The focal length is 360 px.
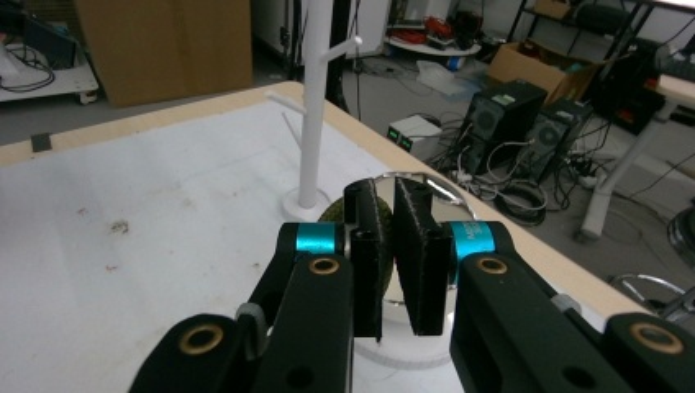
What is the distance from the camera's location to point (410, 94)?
7.507 ft

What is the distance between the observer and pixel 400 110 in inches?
82.70

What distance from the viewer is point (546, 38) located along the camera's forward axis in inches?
110.54

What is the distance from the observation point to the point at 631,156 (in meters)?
1.441

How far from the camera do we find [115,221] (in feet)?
1.264

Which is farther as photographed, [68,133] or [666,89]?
[666,89]

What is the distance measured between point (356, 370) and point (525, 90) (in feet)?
5.480

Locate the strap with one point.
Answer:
[340,210]

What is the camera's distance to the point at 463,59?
9.089 ft

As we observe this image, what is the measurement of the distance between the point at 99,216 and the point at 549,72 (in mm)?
2401

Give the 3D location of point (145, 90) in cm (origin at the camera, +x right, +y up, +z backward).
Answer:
(-102.5, 53.3, -179.5)

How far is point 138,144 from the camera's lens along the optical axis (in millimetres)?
496

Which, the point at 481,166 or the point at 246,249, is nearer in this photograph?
the point at 246,249

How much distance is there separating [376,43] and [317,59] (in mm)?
2245

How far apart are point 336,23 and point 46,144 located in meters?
1.063

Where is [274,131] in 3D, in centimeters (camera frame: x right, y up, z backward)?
(-11.5, 10.1, -56.2)

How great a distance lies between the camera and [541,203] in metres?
1.535

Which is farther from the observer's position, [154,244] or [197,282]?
[154,244]
